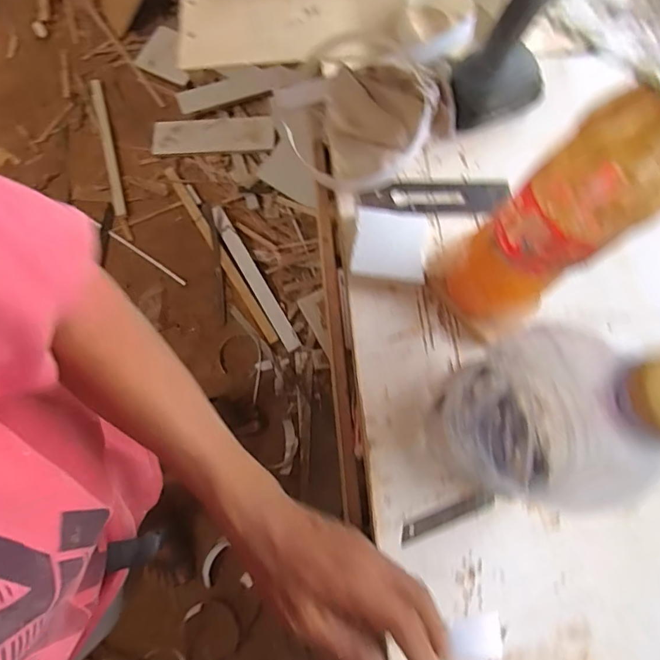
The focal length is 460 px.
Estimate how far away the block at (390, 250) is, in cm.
51.2
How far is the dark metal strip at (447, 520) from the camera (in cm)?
43.5
